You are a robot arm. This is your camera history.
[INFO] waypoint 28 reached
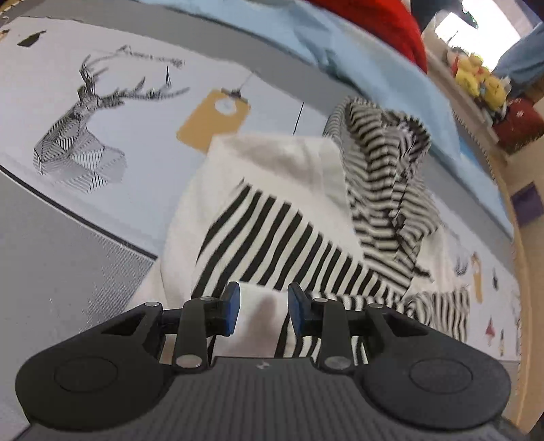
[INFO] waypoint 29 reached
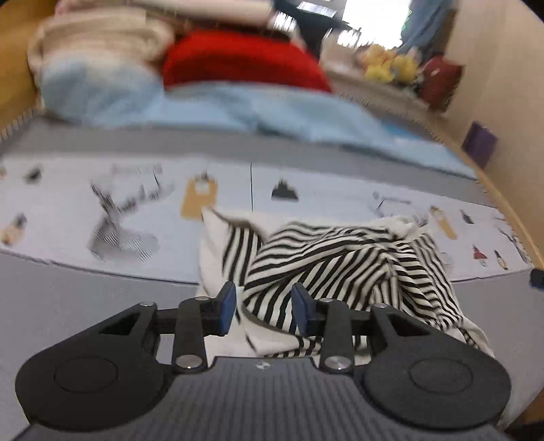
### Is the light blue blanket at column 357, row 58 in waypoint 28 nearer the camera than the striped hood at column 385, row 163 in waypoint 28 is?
No

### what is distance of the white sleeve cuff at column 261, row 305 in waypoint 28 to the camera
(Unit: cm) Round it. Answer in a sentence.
The distance between the lens and the white sleeve cuff at column 261, row 305 in waypoint 28 is 21 centimeters.

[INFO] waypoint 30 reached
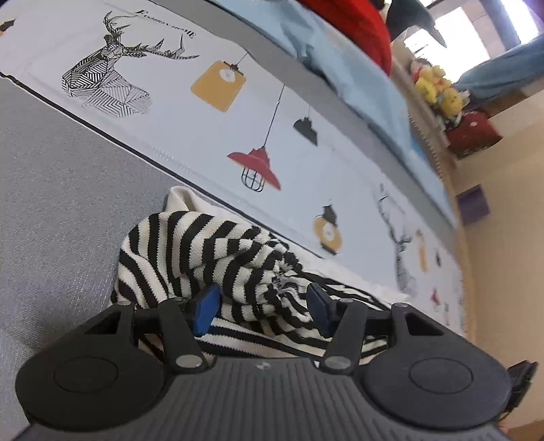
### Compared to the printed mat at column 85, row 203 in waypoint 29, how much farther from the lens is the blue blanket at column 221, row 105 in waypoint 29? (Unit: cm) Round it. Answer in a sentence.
Compared with the printed mat at column 85, row 203 in waypoint 29, the blue blanket at column 221, row 105 in waypoint 29 is farther from the lens by 29 centimeters.

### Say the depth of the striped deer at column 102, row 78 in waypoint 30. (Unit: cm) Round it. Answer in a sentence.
The camera sees the striped deer at column 102, row 78 in waypoint 30 at a depth of 21 centimeters.

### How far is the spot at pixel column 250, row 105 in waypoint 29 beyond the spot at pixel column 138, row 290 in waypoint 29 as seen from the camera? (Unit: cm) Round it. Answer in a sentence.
Relative to the spot at pixel column 138, row 290 in waypoint 29, the spot at pixel column 250, row 105 in waypoint 29 is further back by 36 centimeters.

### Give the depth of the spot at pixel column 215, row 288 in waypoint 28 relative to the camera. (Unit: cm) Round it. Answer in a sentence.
The distance between the lens and the spot at pixel column 215, row 288 in waypoint 28 is 20 centimeters.

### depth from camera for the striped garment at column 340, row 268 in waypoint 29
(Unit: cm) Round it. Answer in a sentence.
The scene depth at the striped garment at column 340, row 268 in waypoint 29 is 34 centimeters.

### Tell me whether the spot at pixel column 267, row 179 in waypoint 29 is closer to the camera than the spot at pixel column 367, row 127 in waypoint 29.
Yes

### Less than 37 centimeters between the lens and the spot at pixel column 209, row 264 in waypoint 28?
Yes

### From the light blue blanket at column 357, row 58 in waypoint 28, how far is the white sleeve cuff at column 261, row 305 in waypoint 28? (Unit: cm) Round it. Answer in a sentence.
In the real scene, the light blue blanket at column 357, row 58 in waypoint 28 and the white sleeve cuff at column 261, row 305 in waypoint 28 are separated by 54 centimeters, point to point.

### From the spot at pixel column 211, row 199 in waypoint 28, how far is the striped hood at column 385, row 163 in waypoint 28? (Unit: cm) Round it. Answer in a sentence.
In the real scene, the spot at pixel column 211, row 199 in waypoint 28 and the striped hood at column 385, row 163 in waypoint 28 are separated by 25 centimeters, point to point.

